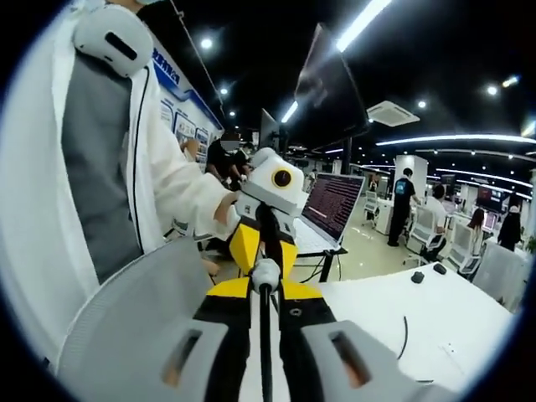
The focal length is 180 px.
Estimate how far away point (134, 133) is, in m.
0.222
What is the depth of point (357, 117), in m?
0.380
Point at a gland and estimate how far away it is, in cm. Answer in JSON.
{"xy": [265, 274], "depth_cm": 11.7}
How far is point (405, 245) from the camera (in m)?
2.810
